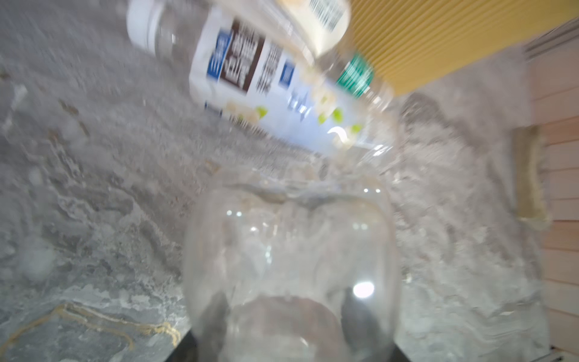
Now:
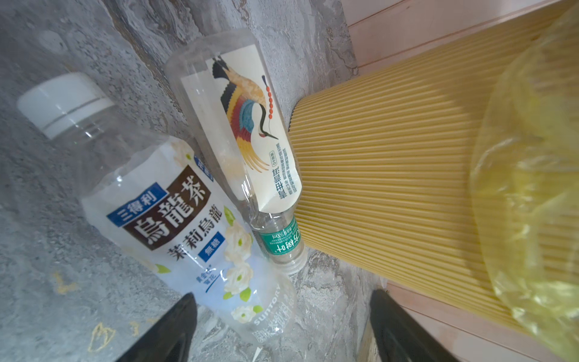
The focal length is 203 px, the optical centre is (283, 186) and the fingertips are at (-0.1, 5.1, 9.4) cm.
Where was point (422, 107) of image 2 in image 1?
out of view
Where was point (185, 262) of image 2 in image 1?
[273, 93]
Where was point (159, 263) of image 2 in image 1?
[256, 105]
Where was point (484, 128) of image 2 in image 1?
out of view
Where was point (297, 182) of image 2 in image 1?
[339, 6]
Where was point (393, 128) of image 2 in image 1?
out of view
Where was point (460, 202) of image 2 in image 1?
out of view
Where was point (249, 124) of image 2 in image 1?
out of view
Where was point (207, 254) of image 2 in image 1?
[286, 80]
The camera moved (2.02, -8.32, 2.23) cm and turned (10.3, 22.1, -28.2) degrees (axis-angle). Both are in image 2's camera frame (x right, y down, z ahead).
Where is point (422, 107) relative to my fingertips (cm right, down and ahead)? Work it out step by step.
In image 1: out of view, so can't triangulate
Depth by eye ≈ 15.7 cm
Right of the camera ≈ 10.7 cm
Down from the camera ≈ -5.7 cm
Offset = (right, down, depth) - fingertips = (10.7, -5.7, 15.7) - (-0.1, 5.1, 9.4) = (10.8, -10.8, 6.3) cm
Between the fingers? no
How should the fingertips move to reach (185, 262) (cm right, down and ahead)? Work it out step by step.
In image 1: (273, 93)
Lens distortion: small
Without the rotation = (273, 93) rotated by (-10.3, -22.1, 28.2) degrees = (234, 117)
Shift in y = 117 - 262 = -145 px
Pixels from centre = 117 - 186 = -69 px
Depth = (focal length · move down - pixels from centre · move ahead) / shift = (203 · (-8.32) - (-69) · 2.23) / (-145) = (-1688.96 - (-153.87)) / (-145) = -1535.09 / (-145) = 10.6 cm
Right of the camera ≈ -5.1 cm
Down from the camera ≈ 3.7 cm
Offset = (right, down, depth) - fingertips = (-5.1, 3.7, 10.6) - (-0.1, 5.1, 9.4) = (-5.0, -1.4, 1.2) cm
Between the fingers? no
